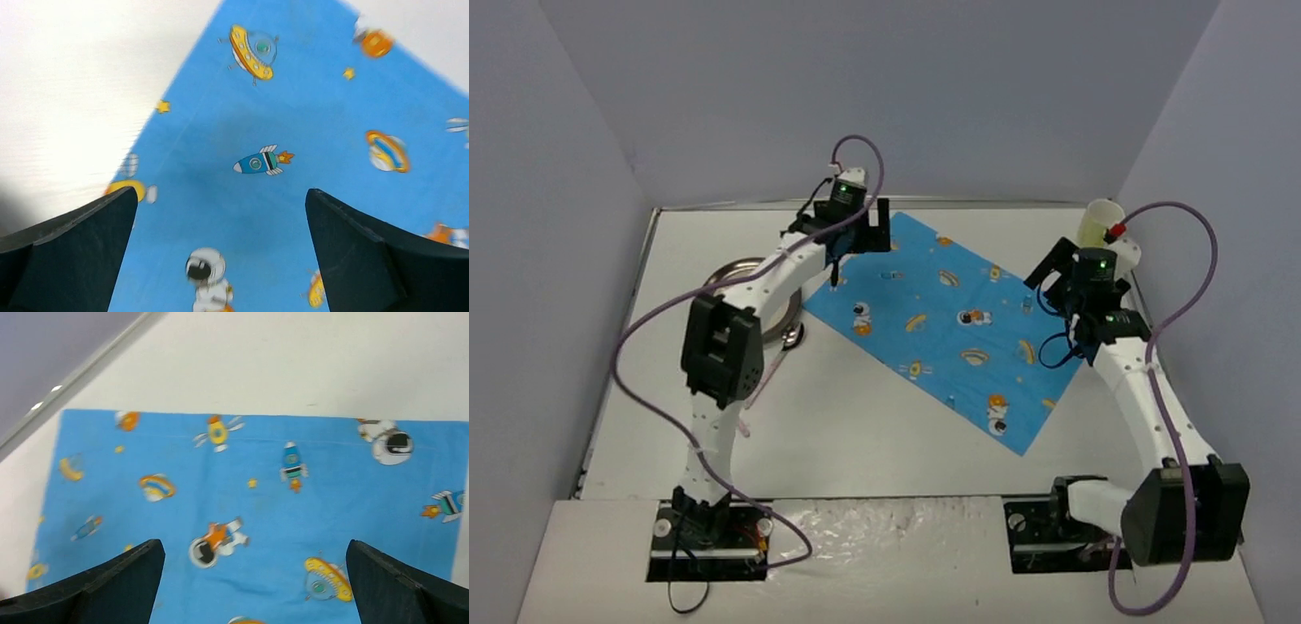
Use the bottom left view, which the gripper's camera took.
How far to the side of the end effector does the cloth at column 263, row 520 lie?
In the left-right direction, the cloth at column 263, row 520 is displaced from the claw by 0.4 inches right.

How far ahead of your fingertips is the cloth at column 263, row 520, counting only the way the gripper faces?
Only counting the approach direction, the cloth at column 263, row 520 is forward of the fingertip plane by 5.1 inches.

